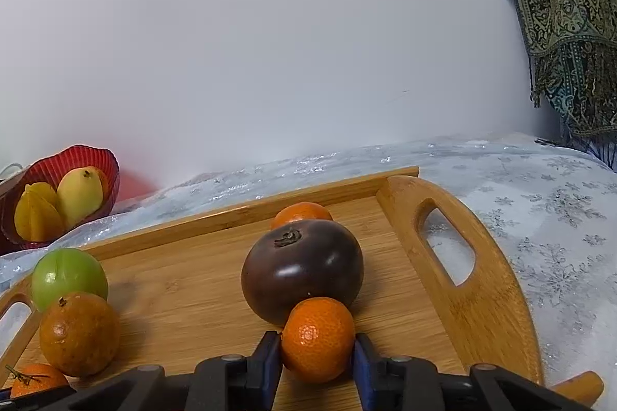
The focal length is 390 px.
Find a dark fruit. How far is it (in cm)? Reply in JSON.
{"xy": [300, 261], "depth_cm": 18.5}
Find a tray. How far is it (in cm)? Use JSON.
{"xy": [177, 299], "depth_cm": 25.6}
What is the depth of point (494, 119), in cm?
60.6
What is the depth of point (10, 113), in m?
0.56
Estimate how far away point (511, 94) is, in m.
0.58
